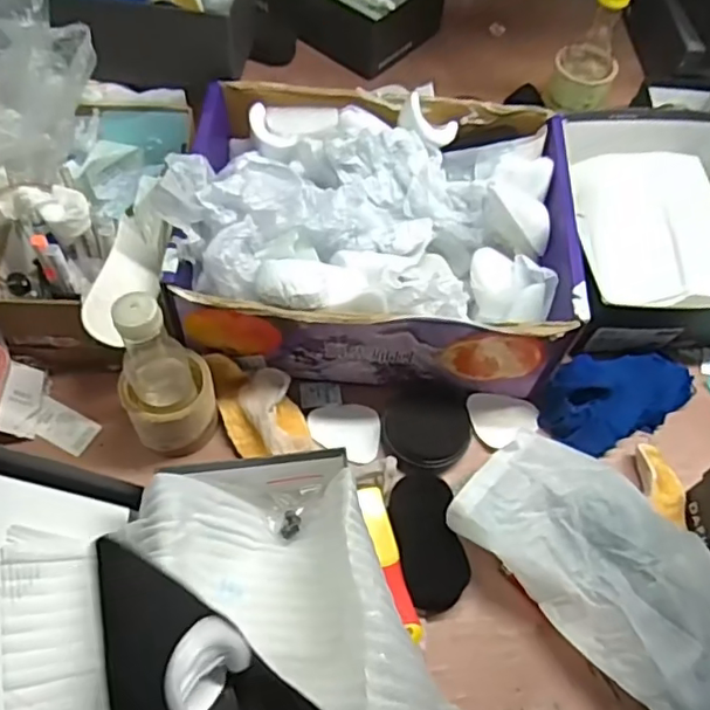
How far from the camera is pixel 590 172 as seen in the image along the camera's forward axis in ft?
2.898

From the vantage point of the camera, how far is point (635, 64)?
109.1 cm

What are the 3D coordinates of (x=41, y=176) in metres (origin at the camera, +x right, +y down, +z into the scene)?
(-0.328, -0.184, 0.715)

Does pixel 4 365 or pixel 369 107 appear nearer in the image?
pixel 4 365

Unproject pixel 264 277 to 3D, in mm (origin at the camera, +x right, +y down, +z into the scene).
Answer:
(-86, -71, 643)

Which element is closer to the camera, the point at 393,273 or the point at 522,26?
the point at 393,273

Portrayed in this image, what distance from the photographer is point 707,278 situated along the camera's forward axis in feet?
2.623

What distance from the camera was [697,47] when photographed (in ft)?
3.165

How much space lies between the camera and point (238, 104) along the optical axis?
31.93 inches

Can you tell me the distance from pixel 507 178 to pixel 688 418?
333 millimetres

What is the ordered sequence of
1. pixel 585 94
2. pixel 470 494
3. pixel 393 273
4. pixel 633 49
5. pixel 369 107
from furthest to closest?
pixel 633 49 → pixel 585 94 → pixel 369 107 → pixel 393 273 → pixel 470 494

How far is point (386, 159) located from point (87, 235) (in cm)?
33.0

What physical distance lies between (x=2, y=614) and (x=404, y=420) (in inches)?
16.39

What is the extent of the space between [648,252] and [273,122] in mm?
472

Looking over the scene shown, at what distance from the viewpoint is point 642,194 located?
0.847m

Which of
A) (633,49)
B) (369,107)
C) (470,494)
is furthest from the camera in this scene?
(633,49)

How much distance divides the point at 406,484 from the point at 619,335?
0.971ft

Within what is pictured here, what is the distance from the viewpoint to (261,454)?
695 millimetres

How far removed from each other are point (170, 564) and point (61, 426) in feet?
0.805

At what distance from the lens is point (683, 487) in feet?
2.274

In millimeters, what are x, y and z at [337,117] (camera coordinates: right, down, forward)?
(-21, -270, 809)

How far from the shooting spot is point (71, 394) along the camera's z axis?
0.721 metres
